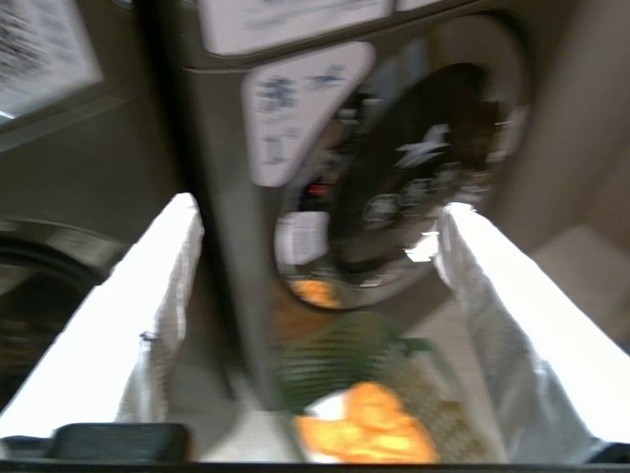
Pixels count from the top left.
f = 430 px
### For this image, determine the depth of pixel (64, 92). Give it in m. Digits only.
0.303

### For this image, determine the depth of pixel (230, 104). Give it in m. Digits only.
0.396

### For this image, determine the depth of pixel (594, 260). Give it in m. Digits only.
1.280

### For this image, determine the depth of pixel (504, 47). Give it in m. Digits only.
0.604

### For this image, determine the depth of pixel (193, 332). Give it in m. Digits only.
0.608

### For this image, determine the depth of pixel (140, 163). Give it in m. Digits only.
0.383

